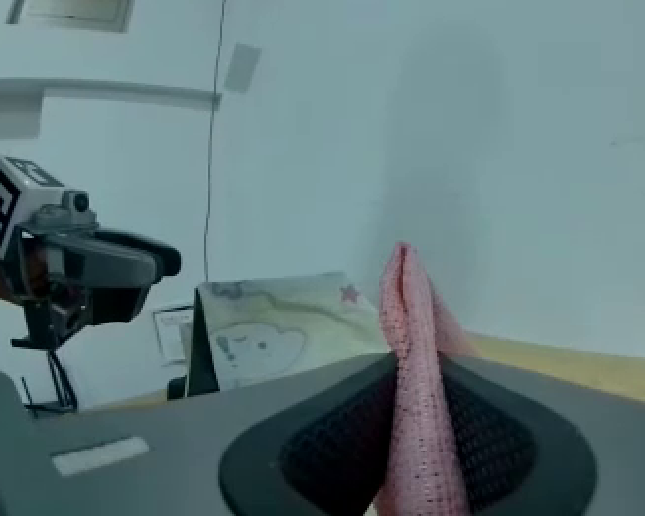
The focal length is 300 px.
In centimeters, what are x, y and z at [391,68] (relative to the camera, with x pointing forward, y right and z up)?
(53.6, 12.6, 39.4)

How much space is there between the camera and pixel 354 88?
63.9cm

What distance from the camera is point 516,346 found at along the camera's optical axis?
396mm

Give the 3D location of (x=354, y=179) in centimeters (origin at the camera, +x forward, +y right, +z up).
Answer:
(68.2, 6.9, 18.2)

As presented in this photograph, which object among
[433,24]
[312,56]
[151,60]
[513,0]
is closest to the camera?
[513,0]

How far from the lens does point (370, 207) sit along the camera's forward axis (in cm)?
65.0

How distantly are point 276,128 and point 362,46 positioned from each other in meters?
0.44

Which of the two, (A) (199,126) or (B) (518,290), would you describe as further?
(A) (199,126)

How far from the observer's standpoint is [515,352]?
15.18 inches

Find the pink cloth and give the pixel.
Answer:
(421, 382)

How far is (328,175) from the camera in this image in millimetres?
760

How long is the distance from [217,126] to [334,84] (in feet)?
2.24

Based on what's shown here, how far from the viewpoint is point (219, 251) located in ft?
4.18

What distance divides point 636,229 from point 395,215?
425mm

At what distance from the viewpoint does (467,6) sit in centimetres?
36.5

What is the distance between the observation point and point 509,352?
1.279ft

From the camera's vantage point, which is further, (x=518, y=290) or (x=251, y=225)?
(x=251, y=225)

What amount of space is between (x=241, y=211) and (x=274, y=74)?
1.862ft
